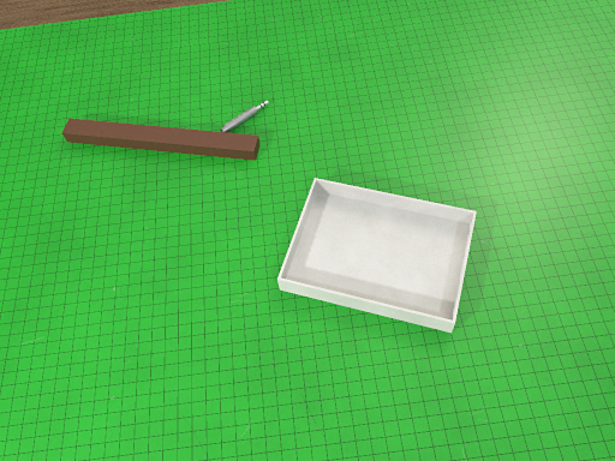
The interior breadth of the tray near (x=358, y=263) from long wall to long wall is 8.7 centimetres.
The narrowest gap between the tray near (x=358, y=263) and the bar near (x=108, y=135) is 5.9 centimetres.
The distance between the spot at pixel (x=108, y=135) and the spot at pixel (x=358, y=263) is 24.0 centimetres.
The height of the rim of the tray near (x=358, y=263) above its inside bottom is 1.5 centimetres.
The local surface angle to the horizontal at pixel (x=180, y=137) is 1°.
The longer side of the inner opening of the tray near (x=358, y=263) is 11.9 centimetres.
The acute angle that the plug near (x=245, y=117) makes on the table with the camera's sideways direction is 40°.
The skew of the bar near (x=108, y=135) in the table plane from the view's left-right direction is 10°.
